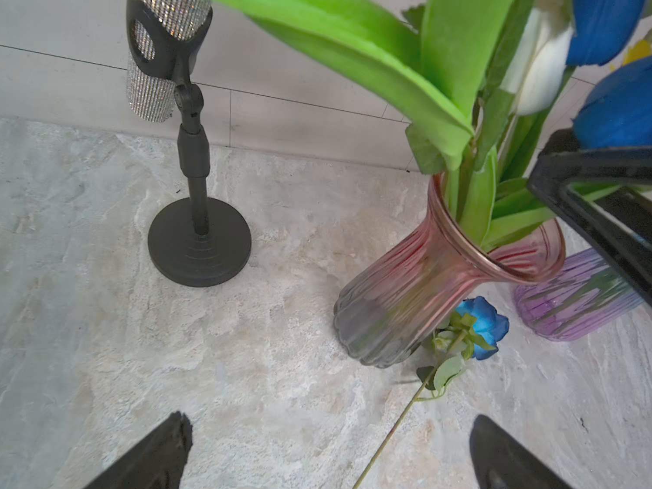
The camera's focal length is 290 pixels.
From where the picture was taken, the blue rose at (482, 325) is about 346 mm away.
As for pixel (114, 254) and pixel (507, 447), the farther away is pixel (114, 254).
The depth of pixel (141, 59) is 207 mm.
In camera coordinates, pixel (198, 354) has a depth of 292 mm.
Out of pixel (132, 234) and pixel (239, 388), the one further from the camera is pixel (132, 234).
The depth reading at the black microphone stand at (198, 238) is 339 mm.
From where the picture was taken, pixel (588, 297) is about 369 mm away.
